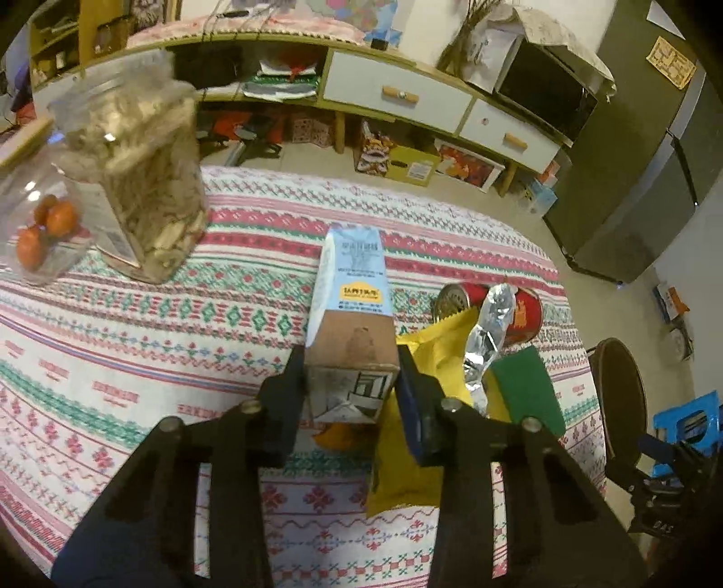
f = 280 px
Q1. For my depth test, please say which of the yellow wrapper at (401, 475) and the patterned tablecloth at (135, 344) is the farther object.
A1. It's the patterned tablecloth.

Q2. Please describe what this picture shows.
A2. The picture shows a gripper holding a carton above a table with a patterned cloth, on which there are also jars, wrappers and a can, with a low cabinet and a refrigerator in the background.

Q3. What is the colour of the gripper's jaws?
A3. The gripper's jaws are black.

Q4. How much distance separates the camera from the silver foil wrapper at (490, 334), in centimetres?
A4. Estimated at 13.3 centimetres.

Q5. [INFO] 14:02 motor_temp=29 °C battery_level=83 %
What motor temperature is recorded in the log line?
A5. 29 °C

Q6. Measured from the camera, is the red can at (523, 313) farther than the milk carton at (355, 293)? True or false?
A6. true

